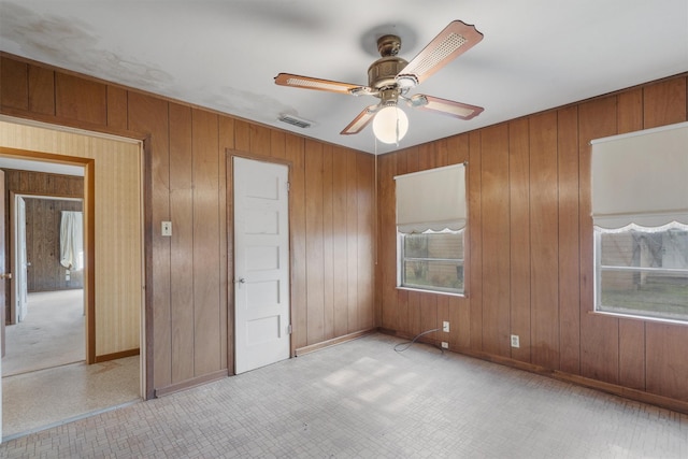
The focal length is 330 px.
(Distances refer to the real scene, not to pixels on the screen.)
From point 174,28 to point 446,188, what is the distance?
3.02 metres

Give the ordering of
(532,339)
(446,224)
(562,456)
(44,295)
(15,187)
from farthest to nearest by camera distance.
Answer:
(44,295) → (15,187) → (446,224) → (532,339) → (562,456)

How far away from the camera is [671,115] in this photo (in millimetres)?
2500

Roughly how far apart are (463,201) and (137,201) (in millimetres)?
3870

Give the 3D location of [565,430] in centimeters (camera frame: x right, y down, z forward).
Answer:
(151, 136, 224)

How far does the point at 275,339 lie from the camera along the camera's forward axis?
11.6 ft

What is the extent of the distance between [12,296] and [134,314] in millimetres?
2870

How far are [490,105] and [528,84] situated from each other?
42 centimetres

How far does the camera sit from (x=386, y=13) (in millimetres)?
1768

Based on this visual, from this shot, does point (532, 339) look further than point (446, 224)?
No

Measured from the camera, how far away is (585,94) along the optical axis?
2.77 m

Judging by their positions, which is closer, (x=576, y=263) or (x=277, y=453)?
(x=277, y=453)

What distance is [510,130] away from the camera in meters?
3.38

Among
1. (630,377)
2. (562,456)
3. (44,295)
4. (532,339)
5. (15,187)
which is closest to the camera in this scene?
(562,456)

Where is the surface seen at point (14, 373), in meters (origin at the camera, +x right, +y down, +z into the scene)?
(-3.21, 1.40, 3.21)

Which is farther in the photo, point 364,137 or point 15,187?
point 15,187

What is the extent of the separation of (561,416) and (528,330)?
0.93 meters

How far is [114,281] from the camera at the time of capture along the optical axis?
12.5 ft

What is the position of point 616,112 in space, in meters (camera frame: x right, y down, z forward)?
(2.26, -0.97, 2.74)

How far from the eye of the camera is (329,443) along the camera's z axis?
213cm

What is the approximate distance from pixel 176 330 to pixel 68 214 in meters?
7.75

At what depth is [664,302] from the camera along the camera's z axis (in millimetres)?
2590

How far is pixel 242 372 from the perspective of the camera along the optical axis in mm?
3234
